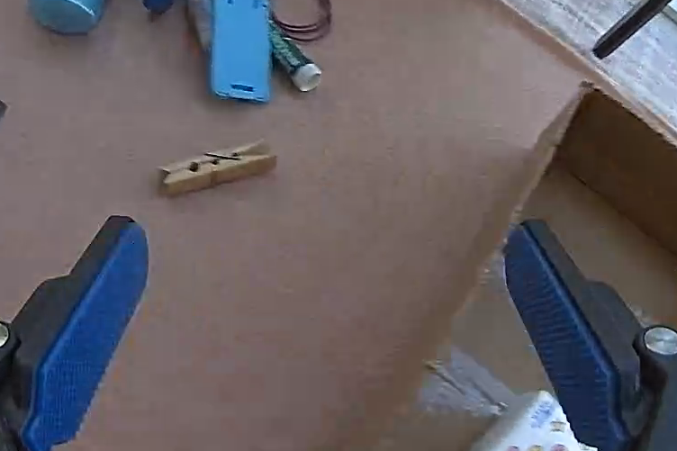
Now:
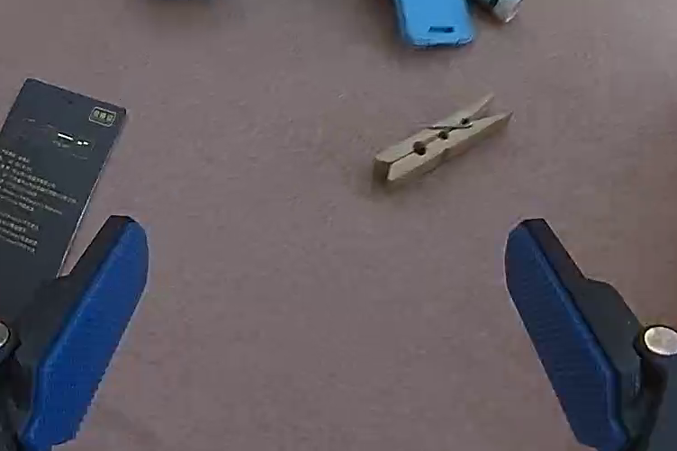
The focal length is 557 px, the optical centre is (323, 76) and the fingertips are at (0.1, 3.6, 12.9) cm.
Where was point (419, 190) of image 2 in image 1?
[190, 198]
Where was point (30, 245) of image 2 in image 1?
out of view
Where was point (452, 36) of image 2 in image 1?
[251, 94]
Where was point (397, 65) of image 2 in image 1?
[205, 108]
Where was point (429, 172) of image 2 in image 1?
[201, 188]
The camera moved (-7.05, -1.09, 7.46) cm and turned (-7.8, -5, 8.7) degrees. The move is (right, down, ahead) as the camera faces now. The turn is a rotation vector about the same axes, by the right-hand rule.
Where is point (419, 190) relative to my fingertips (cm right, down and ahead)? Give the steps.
Same point in image 1: (190, 198)
Lens distortion: small
With the camera's turn undone = (190, 198) rotated by (7.8, 5, -8.7) degrees = (256, 134)
Parallax in x = 256 - 419 = -163 px
Pixels from centre = 256 - 323 = -67 px
Depth = (focal length * move right - pixels from centre * move ahead) / parallax = (557 * (-7.05) - (-67) * 7.46) / (-163) = (-3926.85 - (-499.82)) / (-163) = -3427.03 / (-163) = 21.0 cm
Right of the camera = (x - centre x) * depth / focal length = (419 - 323) * 21.0 / 557 = 3.6 cm
Down from the camera = (y - centre y) * depth / focal length = (190 - 76) * 21.0 / 557 = 4.3 cm
From the fingertips = (right, down, depth) - fingertips = (3.6, 4.3, 21.0) - (0.1, 3.6, 12.9) = (3.5, 0.7, 8.1) cm
Between the fingers? no
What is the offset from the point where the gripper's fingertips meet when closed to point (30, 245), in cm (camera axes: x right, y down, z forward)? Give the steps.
Same point in image 1: out of view, so can't triangulate
Depth ≈ 17.6 cm
Right of the camera ≈ -10.7 cm
Down from the camera ≈ 6.2 cm
From the fingertips = (right, down, depth) - fingertips = (-10.7, 6.2, 17.6) - (0.1, 3.6, 12.9) = (-10.8, 2.6, 4.7) cm
Between the fingers? no
